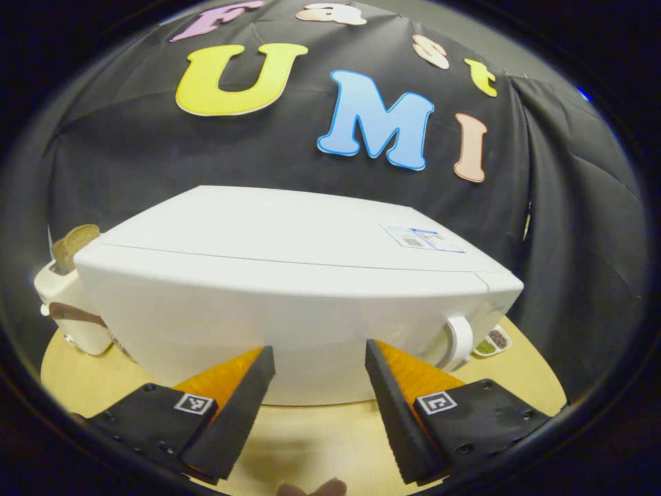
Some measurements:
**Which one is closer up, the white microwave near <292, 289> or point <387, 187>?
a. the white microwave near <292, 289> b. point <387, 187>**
a

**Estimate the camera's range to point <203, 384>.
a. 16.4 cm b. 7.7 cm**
b

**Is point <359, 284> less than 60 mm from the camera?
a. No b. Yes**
a

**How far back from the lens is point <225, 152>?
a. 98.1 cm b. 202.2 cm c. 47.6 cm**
c

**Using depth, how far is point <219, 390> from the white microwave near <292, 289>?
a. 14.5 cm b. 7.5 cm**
b

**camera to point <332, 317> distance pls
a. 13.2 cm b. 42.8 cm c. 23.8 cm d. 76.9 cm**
a

